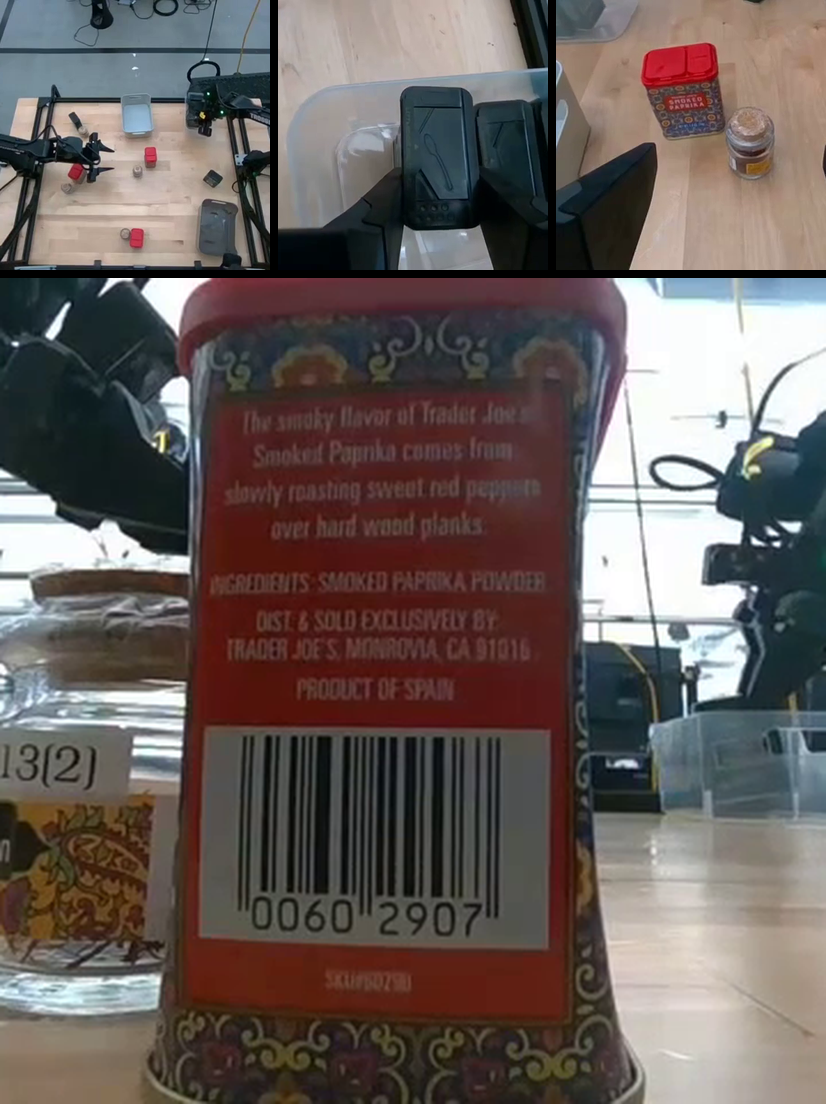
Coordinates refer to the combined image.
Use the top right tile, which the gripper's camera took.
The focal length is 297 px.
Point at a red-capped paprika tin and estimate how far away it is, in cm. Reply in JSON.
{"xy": [681, 87], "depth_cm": 25.1}
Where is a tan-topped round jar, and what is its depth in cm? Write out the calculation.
Position in the image: (748, 142)
Endpoints: (726, 143), (773, 143)
Span in pixels = 773 - 726 = 47 px
True span ≈ 3.7 cm
Depth = focal length · true span / span in pixels = 297 · 3.7 / 47 = 23.4 cm
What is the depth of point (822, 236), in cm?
22.3
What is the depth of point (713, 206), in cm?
24.8
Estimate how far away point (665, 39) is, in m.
0.424
